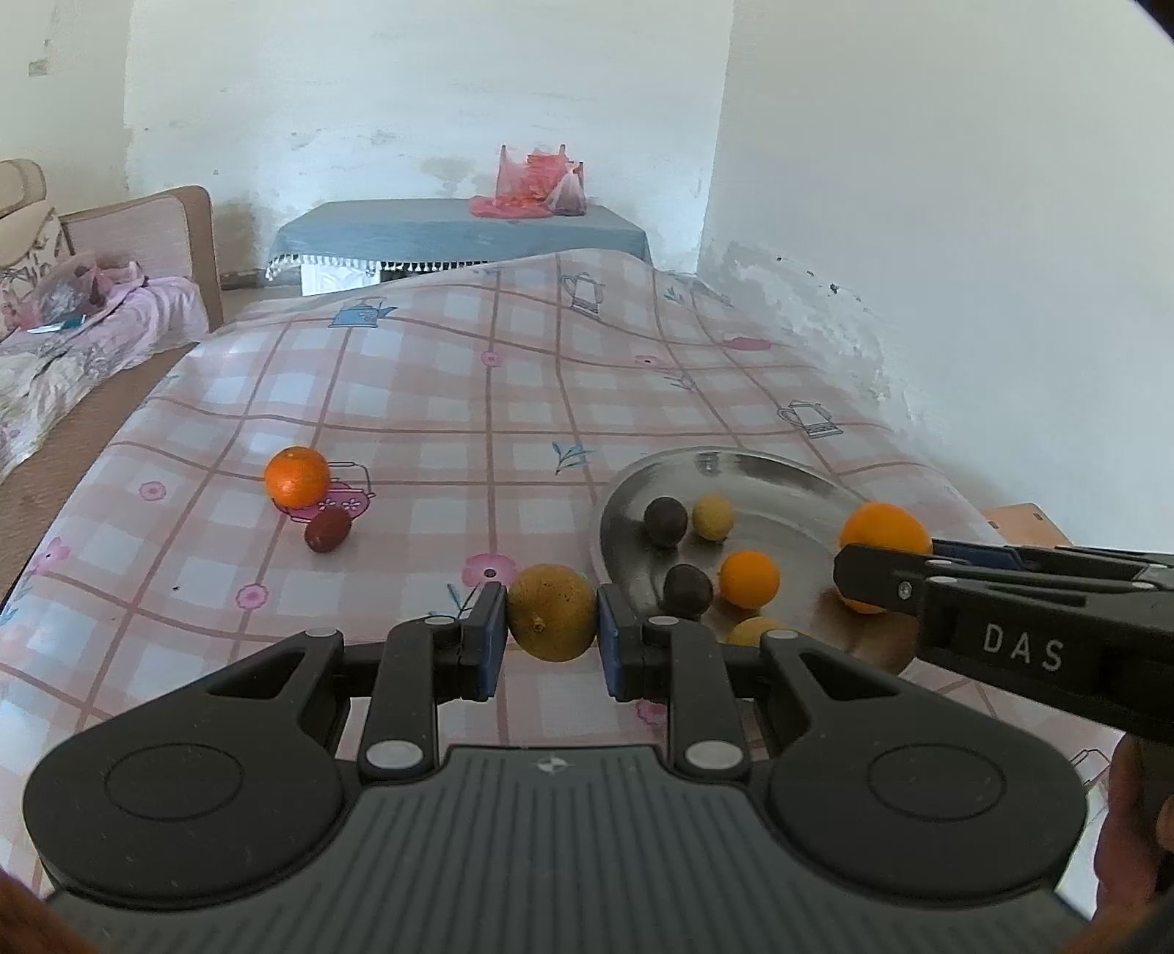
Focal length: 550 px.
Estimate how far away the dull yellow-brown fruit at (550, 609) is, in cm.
14.6
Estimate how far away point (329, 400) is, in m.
0.394
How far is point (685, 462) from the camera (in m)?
0.346
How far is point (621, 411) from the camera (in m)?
0.445
